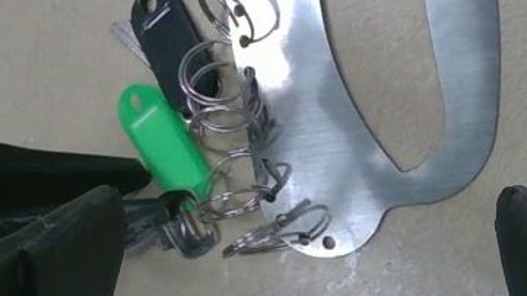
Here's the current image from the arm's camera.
### If y counts upward from the bottom of the image, does min(y of the green tag at [152, 123], y of the black tag at [165, 29]) equal the y of the green tag at [152, 123]?
yes

### Should a centred tool travel towards or away from the right side of the frame to grab the green tag at [152, 123]?
away from

### If objects in the photo were listed from top to bottom, which of the green tag at [152, 123] or the black tag at [165, 29] would come later?
the green tag

### If the wrist turned the camera toward the green tag at [152, 123], would it be turning left or right?
left

### If you cut the picture in two and binned the half with the black tag at [165, 29], which half, left or right, did you bin?
left

